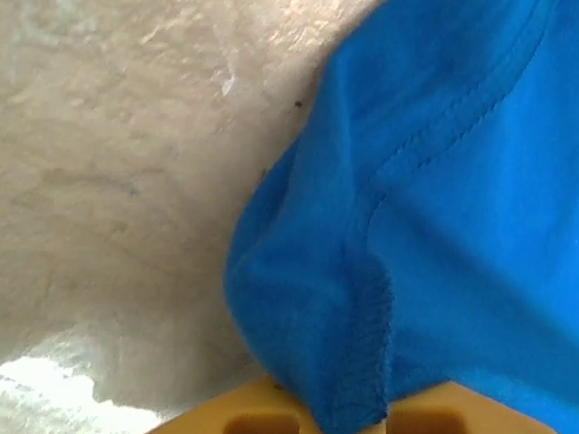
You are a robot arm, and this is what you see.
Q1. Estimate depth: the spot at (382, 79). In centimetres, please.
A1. 12.0 cm.

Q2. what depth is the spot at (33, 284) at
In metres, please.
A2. 0.095 m.

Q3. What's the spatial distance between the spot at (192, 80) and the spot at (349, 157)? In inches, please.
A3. 1.4 in.

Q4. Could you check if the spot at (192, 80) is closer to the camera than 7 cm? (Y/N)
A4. N.

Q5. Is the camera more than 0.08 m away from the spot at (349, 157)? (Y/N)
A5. Y.

